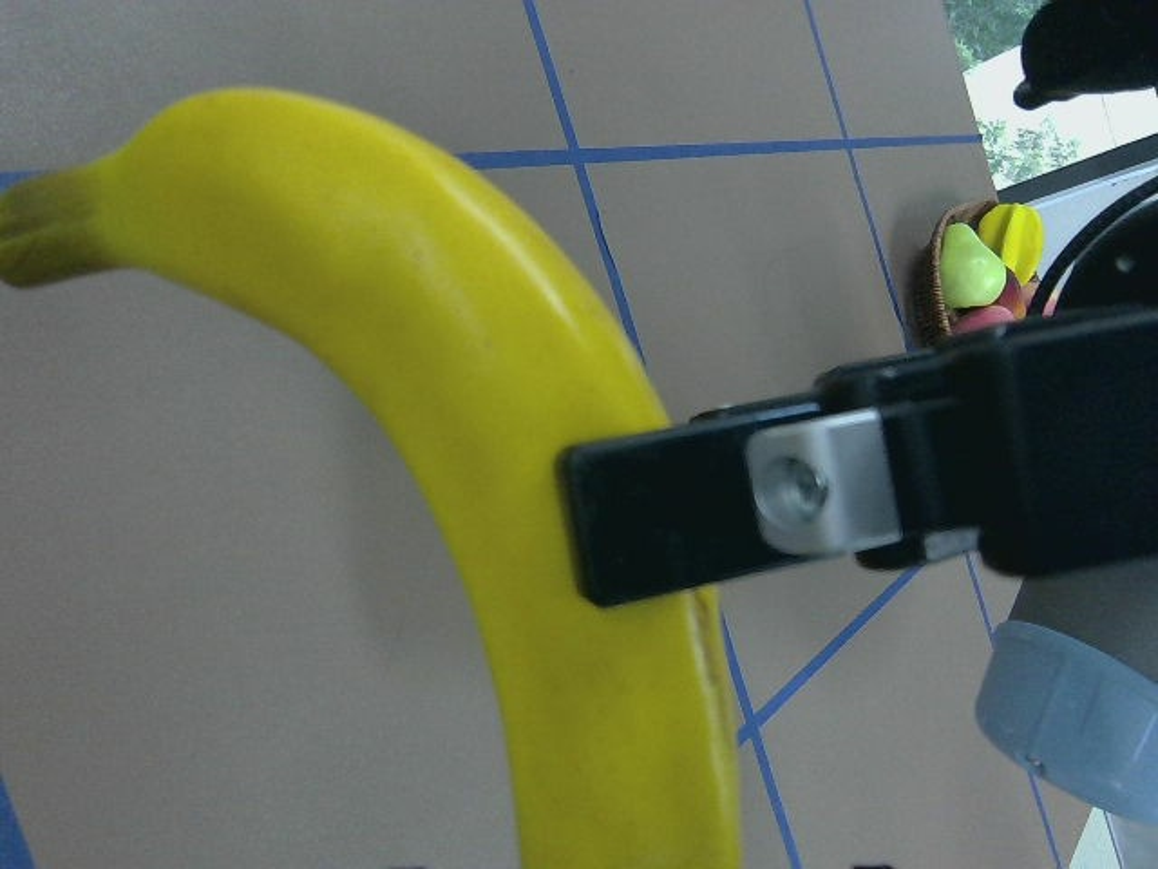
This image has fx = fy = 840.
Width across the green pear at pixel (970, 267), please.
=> 6.1 cm
